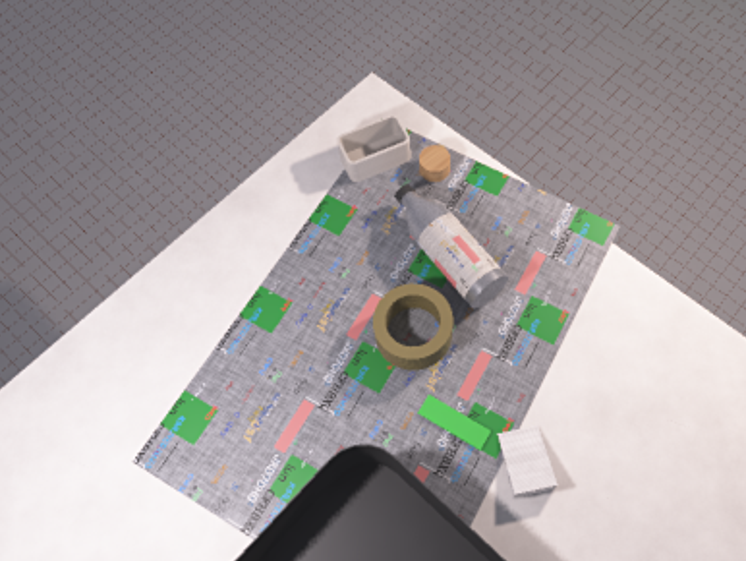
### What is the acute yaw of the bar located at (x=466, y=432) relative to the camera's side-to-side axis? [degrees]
Approximately 33 degrees

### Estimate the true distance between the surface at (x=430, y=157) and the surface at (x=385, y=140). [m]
Approximately 0.09 meters

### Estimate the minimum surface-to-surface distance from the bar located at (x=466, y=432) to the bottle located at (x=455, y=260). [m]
Approximately 0.13 meters

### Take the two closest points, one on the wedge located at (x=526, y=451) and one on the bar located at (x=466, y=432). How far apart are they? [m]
Approximately 0.01 meters

